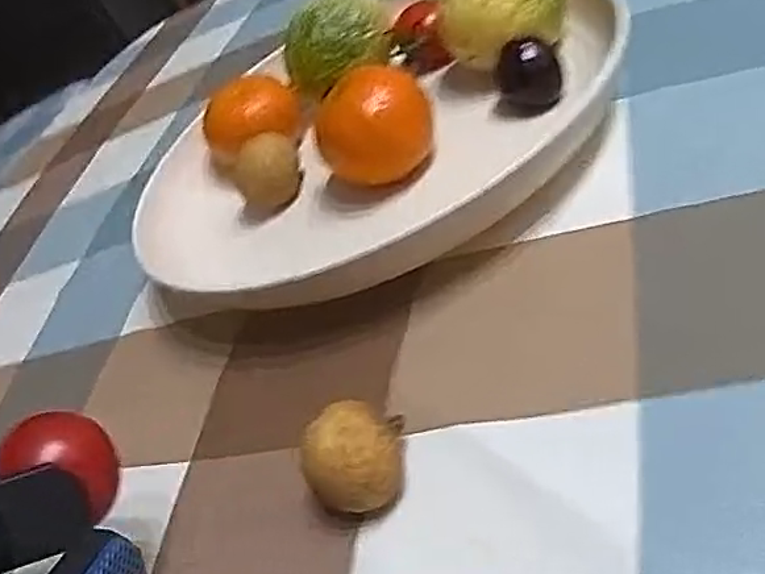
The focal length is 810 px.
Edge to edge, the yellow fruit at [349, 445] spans 0.023 m.
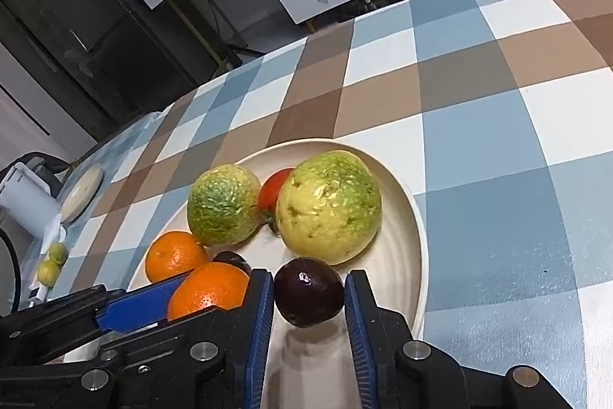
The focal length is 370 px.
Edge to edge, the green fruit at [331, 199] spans 0.049 m.
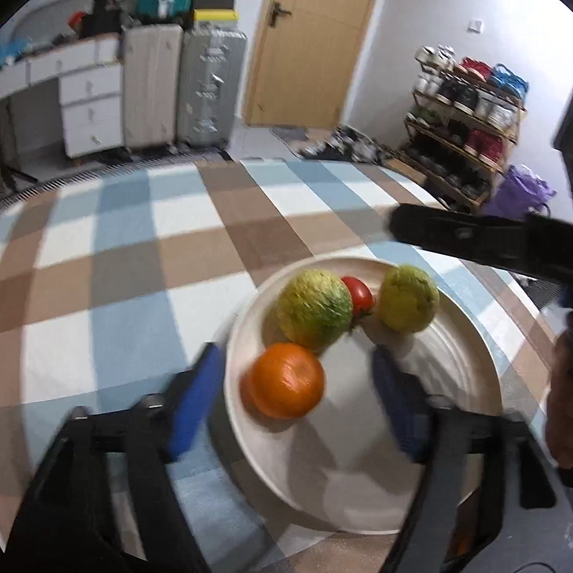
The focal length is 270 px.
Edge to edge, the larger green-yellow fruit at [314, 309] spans 0.046 m.
